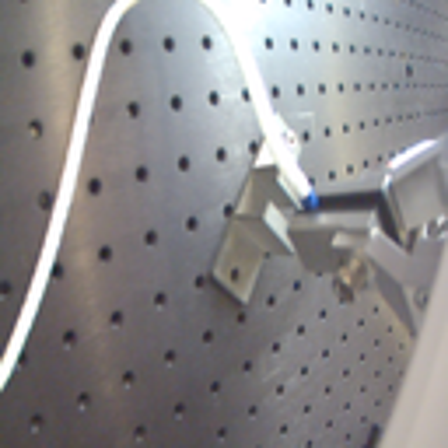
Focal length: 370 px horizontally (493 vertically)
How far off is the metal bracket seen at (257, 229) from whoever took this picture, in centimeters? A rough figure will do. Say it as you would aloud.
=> twenty centimetres
